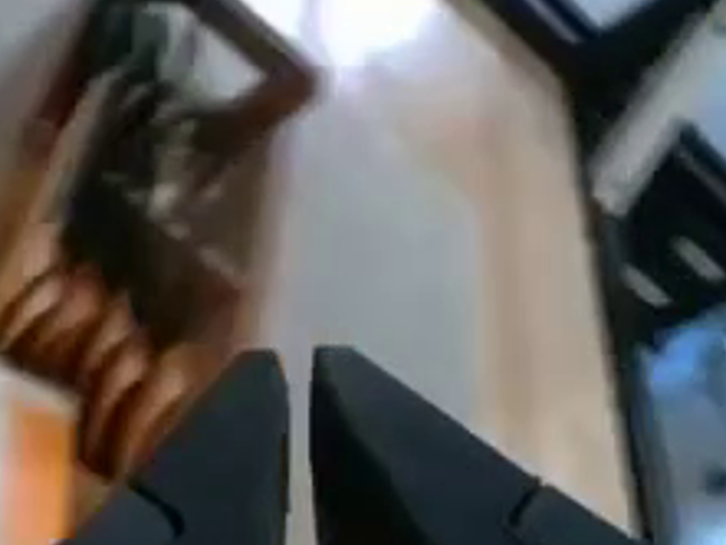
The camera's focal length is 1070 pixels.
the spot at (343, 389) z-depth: 0.096 m
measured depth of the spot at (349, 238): 0.423 m
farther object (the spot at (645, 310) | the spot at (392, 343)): The spot at (645, 310)
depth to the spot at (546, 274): 0.557 m
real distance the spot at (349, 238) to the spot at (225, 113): 0.109 m
